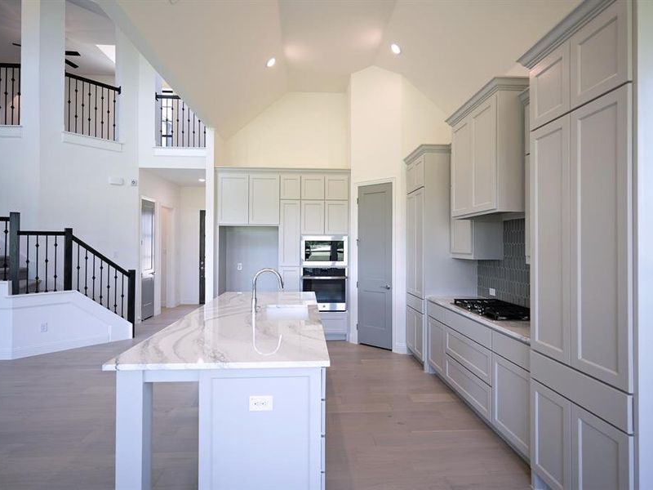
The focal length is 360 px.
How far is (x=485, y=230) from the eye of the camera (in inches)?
140

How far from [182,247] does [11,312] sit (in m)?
4.04

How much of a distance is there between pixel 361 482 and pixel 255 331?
1.10 metres

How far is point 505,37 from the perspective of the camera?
3.26m

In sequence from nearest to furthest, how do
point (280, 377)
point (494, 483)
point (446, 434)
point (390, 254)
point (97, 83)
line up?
point (280, 377), point (494, 483), point (446, 434), point (390, 254), point (97, 83)

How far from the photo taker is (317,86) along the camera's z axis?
19.8 ft

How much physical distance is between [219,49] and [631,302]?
4.07 meters

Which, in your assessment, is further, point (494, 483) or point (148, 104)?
point (148, 104)

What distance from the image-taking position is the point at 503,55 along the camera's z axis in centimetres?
343

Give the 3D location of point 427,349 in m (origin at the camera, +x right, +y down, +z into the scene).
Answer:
(1.14, 1.18, 4.09)

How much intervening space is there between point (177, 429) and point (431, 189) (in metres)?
3.42

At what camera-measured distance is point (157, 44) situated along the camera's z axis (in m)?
3.21

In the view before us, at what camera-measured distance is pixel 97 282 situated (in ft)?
20.8

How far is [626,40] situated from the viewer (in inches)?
58.2

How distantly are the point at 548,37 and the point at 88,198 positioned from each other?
6.76 metres

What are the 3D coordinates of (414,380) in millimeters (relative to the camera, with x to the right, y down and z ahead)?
(938, 1451, 3863)

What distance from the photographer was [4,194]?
5658 mm

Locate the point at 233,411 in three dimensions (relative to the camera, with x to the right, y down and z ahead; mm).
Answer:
(-423, 760, 1665)

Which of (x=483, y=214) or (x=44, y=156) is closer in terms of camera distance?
(x=483, y=214)

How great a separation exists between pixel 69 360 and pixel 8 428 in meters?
1.76

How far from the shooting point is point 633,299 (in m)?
1.45

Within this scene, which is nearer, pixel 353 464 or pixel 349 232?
pixel 353 464

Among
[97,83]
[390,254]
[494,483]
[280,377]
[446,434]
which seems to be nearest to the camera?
[280,377]
